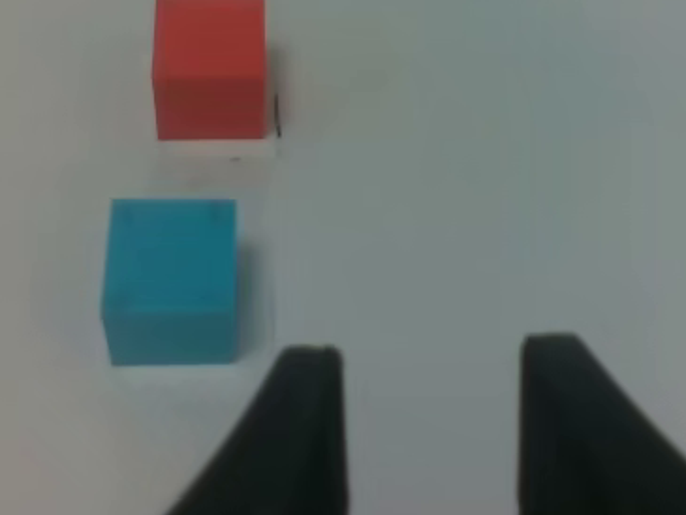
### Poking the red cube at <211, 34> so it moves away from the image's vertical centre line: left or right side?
right

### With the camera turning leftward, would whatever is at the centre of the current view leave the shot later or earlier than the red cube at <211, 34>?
earlier

